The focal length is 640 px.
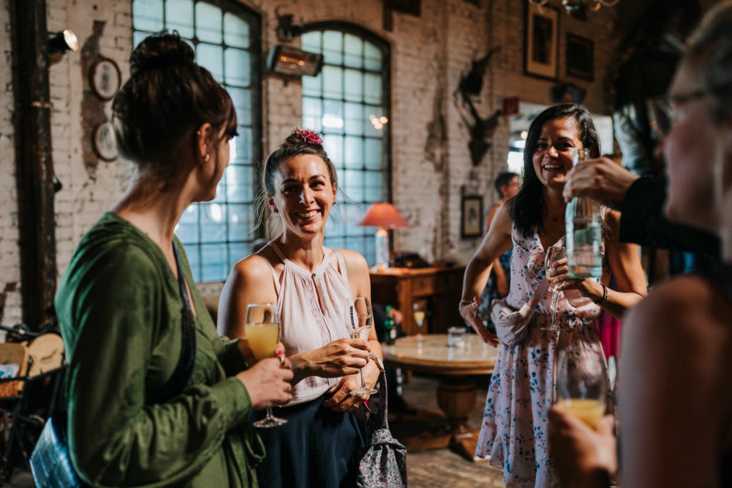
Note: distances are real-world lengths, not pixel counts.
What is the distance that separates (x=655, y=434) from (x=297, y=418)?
124cm

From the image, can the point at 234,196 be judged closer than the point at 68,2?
No

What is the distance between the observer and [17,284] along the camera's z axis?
4328 millimetres

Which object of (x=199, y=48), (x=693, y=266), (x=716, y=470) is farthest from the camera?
(x=199, y=48)

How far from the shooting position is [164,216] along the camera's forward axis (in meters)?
1.30

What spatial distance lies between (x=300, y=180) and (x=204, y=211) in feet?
12.3

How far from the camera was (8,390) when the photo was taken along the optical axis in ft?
11.5

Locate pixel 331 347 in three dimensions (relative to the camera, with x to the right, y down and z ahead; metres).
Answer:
(-0.09, 0.26, 1.62)

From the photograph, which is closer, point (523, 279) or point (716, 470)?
point (716, 470)

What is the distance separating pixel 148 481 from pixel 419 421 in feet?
13.5

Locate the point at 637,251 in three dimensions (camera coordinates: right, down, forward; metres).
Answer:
(0.88, 0.02, 2.08)

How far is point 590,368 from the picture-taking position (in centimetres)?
107

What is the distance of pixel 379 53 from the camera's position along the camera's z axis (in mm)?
6992

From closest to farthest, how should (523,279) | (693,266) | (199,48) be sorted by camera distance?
1. (523,279)
2. (693,266)
3. (199,48)

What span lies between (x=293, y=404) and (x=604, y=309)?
1014mm

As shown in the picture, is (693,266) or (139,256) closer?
(139,256)

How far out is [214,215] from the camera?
5.71 metres

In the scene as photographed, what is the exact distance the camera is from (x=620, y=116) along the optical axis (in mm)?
10070

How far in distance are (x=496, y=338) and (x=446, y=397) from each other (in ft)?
7.47

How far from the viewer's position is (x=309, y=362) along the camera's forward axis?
1582mm

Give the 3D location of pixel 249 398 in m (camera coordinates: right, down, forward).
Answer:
(-0.23, 0.30, 1.26)

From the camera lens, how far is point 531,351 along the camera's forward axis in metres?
2.17

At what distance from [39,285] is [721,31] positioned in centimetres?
445
